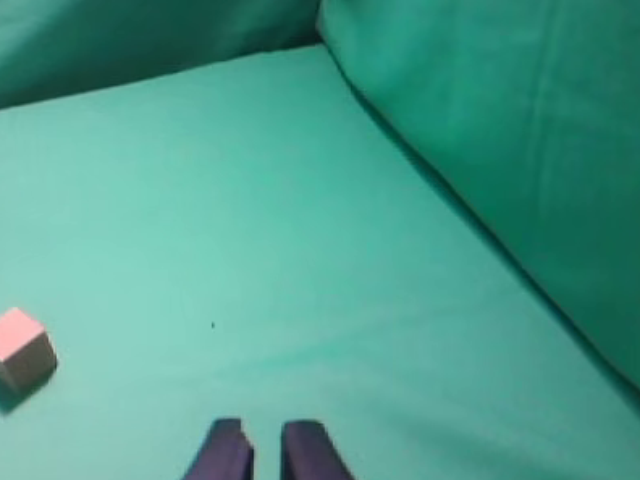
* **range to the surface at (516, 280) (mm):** 496
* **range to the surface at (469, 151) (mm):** 523
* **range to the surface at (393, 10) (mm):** 598
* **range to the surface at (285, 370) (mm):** 455
